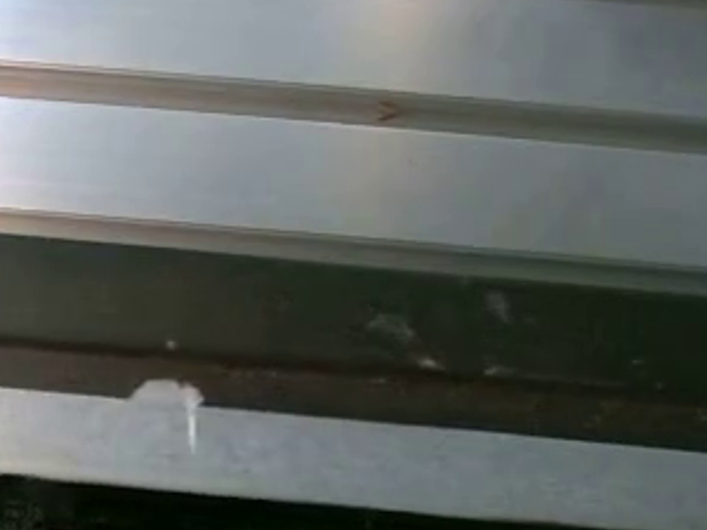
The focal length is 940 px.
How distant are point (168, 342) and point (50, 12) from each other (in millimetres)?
208

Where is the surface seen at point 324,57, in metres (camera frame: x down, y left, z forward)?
(-0.055, 0.009, 0.261)

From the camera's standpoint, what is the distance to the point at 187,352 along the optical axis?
7.1cm

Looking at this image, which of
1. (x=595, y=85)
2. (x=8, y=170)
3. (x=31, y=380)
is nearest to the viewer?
(x=31, y=380)

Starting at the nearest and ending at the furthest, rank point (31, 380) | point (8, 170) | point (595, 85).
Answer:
1. point (31, 380)
2. point (8, 170)
3. point (595, 85)

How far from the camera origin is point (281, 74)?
0.26 metres

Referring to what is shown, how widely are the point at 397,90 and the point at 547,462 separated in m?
0.20

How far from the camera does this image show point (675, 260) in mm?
260

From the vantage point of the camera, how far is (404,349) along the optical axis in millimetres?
72

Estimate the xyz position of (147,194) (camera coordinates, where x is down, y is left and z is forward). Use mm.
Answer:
(-19, 55, 248)

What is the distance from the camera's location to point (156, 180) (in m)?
0.25

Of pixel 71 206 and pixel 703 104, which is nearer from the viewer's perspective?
pixel 71 206

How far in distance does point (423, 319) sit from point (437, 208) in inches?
7.36

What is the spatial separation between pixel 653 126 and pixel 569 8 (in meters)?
0.04

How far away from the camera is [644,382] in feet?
0.24

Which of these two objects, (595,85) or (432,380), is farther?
(595,85)

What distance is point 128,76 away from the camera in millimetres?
253

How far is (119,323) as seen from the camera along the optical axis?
2.77 inches

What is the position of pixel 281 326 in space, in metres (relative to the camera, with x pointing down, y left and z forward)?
(0.005, 0.006, 0.072)

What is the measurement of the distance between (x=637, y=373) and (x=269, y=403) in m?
0.03

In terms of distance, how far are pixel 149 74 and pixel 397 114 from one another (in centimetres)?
6.7

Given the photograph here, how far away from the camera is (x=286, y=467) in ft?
0.23
